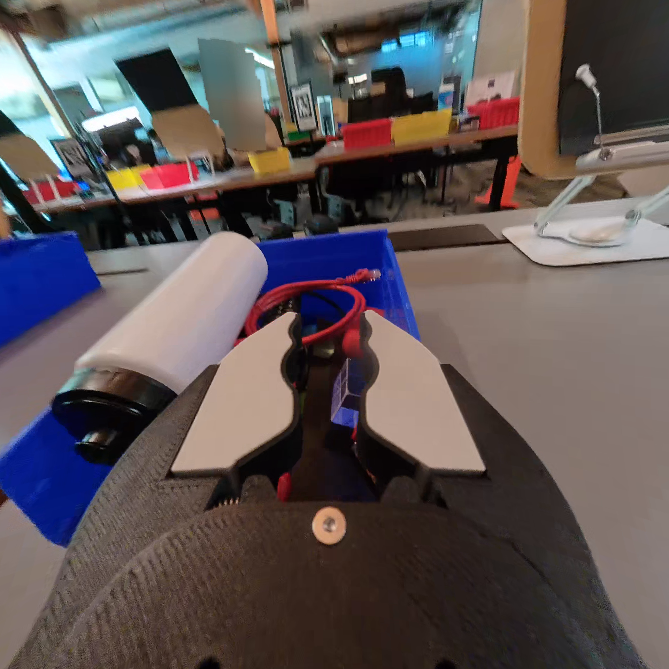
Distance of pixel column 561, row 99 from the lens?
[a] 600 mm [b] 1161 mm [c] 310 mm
c
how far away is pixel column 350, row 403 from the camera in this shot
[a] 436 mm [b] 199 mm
b
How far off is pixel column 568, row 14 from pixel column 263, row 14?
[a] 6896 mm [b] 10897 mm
a
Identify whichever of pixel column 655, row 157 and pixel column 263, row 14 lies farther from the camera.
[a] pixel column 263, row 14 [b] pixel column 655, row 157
a
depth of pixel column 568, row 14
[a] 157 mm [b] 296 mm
b
